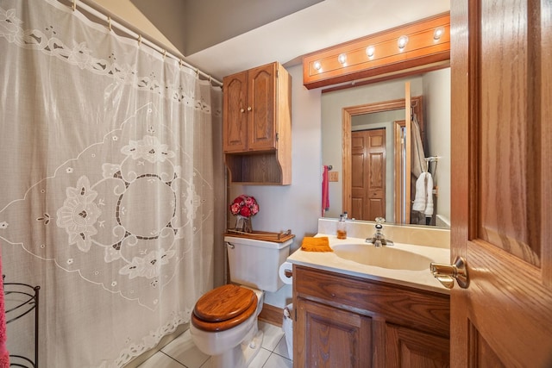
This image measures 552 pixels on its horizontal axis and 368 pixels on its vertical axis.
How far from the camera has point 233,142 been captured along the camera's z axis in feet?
5.07

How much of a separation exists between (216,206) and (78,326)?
104 cm

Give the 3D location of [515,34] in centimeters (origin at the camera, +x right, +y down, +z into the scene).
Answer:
(39, -24, 33)

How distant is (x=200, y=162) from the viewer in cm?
158

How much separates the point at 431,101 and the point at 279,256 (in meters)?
1.36

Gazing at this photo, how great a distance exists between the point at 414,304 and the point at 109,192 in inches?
60.3

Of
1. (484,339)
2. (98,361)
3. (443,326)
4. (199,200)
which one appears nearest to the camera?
(484,339)

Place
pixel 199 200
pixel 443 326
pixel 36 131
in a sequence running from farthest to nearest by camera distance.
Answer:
1. pixel 199 200
2. pixel 36 131
3. pixel 443 326

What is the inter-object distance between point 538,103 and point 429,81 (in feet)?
3.74

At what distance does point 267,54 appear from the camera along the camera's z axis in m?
1.42

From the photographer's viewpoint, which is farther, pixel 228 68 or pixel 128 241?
pixel 228 68

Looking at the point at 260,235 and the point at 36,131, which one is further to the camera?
the point at 260,235

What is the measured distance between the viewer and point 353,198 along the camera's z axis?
1.37m

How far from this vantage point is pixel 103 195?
41.6 inches

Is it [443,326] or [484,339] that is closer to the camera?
[484,339]

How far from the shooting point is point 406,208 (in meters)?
1.23

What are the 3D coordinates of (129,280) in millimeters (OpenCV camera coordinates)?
(-849, 561, 1159)

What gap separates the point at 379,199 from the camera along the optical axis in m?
1.30

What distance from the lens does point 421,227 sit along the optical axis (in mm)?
1188

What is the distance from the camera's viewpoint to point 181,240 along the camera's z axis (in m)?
1.44

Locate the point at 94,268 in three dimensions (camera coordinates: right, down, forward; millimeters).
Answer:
(-934, 435, 1026)

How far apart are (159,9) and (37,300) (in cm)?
170

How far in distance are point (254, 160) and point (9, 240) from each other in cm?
136
